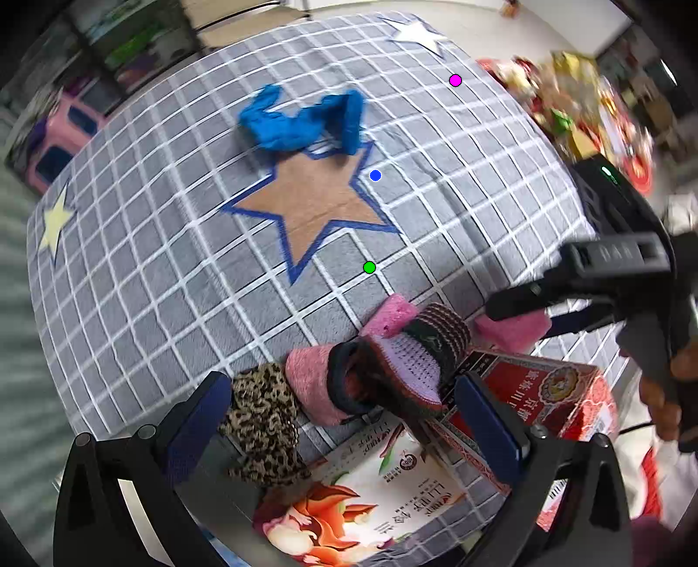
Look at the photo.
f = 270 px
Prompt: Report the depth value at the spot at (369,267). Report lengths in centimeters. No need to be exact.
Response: 23

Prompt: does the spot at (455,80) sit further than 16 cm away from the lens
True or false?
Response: true

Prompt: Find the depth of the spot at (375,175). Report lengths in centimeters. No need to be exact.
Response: 23

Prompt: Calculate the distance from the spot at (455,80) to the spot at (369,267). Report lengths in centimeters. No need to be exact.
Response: 30

